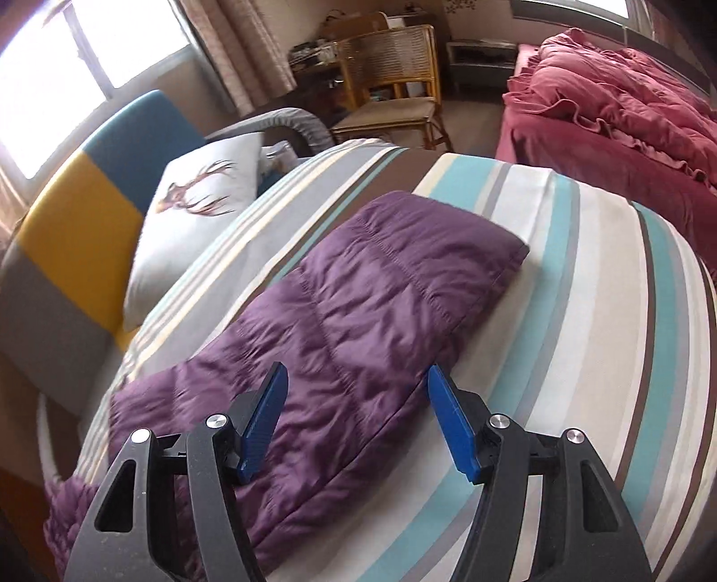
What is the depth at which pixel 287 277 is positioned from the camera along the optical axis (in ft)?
0.602

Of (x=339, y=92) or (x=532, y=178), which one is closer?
(x=532, y=178)

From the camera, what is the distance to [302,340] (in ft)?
0.497

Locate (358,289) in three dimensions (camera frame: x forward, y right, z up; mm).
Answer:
(154, 1, 6)

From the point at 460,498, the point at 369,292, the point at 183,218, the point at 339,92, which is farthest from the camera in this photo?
the point at 339,92

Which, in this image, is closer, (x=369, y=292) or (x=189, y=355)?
(x=369, y=292)

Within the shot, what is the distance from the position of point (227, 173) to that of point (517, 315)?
0.635 metres

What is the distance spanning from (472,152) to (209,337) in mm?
1280

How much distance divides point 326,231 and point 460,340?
15.4cm

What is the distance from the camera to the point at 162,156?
0.697 meters

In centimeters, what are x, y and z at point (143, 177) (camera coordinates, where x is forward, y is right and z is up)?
(65.9, -72.4, 41.7)

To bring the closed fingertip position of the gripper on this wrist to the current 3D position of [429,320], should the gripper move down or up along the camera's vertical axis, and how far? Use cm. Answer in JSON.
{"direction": "up", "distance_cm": 2.6}

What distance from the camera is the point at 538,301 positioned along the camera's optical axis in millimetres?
138

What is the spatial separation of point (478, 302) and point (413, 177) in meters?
0.162

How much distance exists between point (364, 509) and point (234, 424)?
0.259 ft

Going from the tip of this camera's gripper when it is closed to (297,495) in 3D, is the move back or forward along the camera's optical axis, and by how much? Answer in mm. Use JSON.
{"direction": "back", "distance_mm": 25}

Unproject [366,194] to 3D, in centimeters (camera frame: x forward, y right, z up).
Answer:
(25.0, 1.0, 10.0)

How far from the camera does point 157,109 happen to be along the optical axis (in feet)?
2.044

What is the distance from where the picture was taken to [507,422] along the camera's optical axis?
7.0 cm

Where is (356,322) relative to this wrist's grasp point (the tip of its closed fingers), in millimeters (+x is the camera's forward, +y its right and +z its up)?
(14, -1, 25)

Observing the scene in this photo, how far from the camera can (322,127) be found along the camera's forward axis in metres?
0.669

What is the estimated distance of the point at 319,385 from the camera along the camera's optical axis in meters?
0.134

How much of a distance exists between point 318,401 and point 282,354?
37 millimetres

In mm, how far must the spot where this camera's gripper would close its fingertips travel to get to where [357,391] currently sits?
8

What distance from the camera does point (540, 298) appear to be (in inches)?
5.43

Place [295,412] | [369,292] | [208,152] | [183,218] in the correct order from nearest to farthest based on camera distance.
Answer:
[295,412], [369,292], [183,218], [208,152]

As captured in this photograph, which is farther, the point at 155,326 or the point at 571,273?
the point at 155,326
